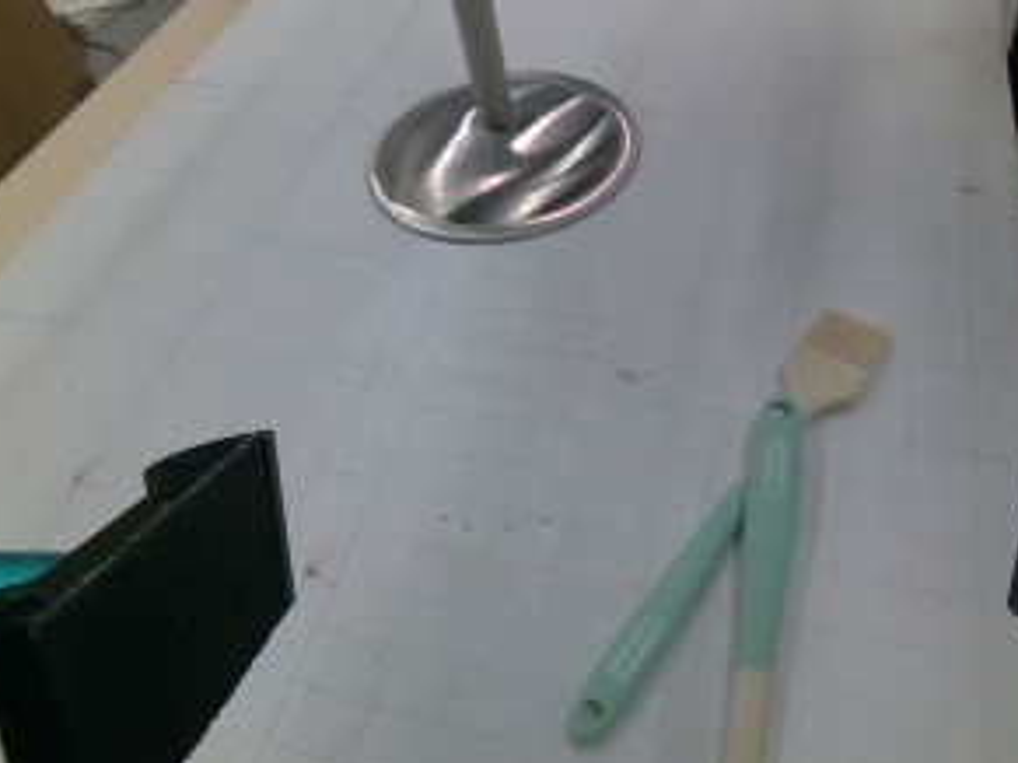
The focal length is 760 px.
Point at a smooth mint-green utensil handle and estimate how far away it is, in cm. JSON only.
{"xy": [631, 656], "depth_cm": 24.5}
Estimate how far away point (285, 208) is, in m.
0.405
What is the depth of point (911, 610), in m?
0.251
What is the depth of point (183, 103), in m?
0.474
